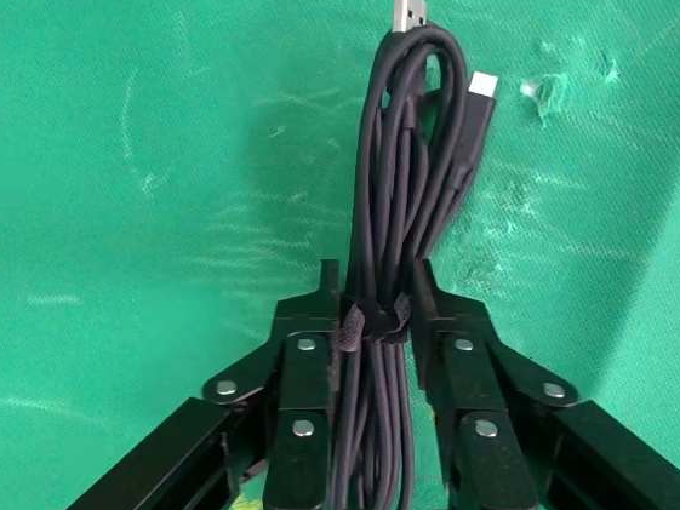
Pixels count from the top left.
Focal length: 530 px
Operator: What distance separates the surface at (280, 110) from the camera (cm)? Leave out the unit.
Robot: 17.3
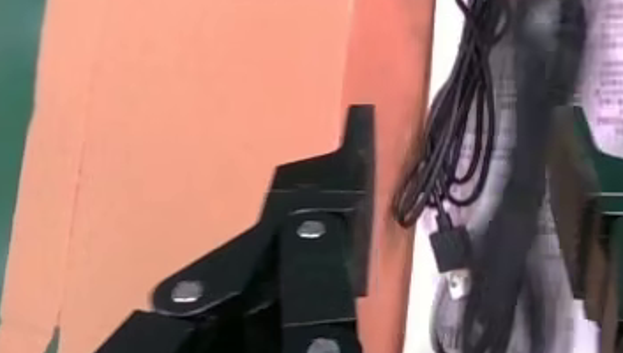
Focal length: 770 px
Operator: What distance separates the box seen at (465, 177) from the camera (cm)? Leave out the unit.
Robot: 32.0
